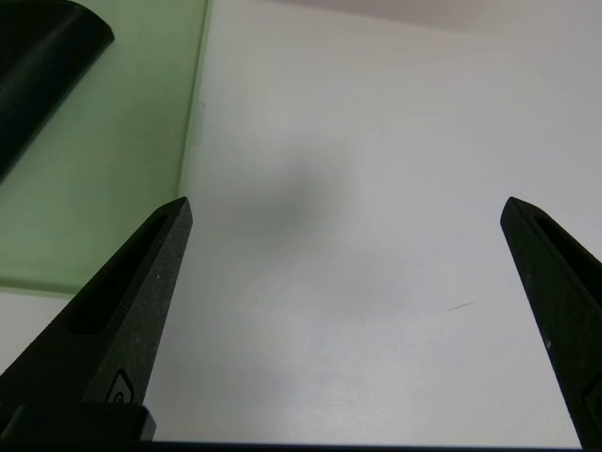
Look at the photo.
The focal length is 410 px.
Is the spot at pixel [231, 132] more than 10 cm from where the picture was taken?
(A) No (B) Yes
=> B
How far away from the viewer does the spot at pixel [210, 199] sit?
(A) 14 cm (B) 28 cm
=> B
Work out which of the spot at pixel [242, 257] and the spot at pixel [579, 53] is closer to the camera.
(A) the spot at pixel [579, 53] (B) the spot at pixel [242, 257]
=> B
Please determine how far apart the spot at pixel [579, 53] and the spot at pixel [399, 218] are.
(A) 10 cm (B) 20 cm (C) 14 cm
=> B
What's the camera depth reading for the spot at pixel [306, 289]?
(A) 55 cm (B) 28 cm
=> B
